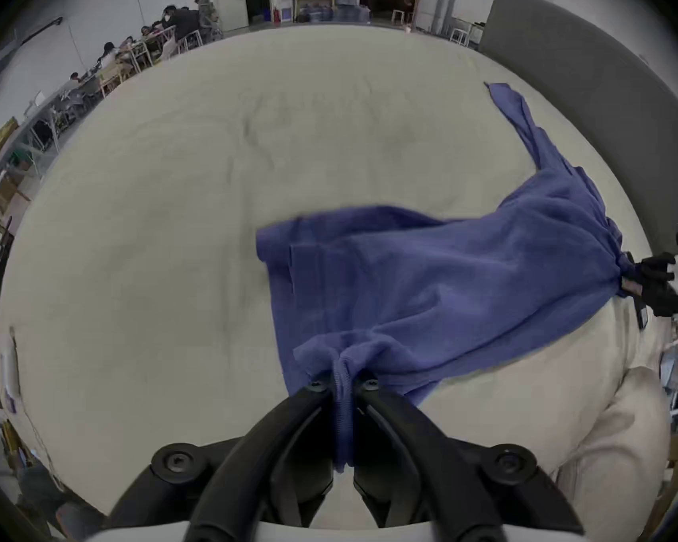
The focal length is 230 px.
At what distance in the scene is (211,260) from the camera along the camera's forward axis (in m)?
0.150

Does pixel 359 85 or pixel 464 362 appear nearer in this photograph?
pixel 464 362

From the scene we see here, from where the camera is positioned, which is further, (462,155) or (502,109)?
(502,109)

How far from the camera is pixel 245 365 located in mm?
125

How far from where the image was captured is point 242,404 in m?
0.114

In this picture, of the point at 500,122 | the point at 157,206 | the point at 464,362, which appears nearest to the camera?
the point at 464,362

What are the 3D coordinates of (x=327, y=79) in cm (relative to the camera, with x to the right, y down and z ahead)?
(-1.9, -30.7, 27.8)

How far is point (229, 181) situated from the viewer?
0.182 metres

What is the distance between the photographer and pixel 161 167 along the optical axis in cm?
19.3

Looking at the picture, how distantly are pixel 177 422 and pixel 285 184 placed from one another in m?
0.200

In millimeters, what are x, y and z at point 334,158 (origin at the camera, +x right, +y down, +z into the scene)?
(-5, -105, 195)

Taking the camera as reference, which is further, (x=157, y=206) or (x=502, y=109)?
(x=502, y=109)

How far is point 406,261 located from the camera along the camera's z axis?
0.145 metres

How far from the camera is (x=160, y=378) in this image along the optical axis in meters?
0.114

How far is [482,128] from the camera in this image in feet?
0.814

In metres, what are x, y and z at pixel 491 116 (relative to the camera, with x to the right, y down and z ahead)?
(0.264, -0.271, 0.275)

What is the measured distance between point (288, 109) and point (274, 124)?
39 mm

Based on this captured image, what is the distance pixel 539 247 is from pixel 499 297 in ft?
0.165

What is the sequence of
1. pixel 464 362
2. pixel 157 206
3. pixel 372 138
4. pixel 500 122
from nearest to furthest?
pixel 464 362 < pixel 157 206 < pixel 372 138 < pixel 500 122

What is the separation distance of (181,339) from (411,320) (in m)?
0.153

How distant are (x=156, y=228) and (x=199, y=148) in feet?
0.360

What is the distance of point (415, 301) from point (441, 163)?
0.515 feet

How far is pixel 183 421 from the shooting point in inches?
4.12
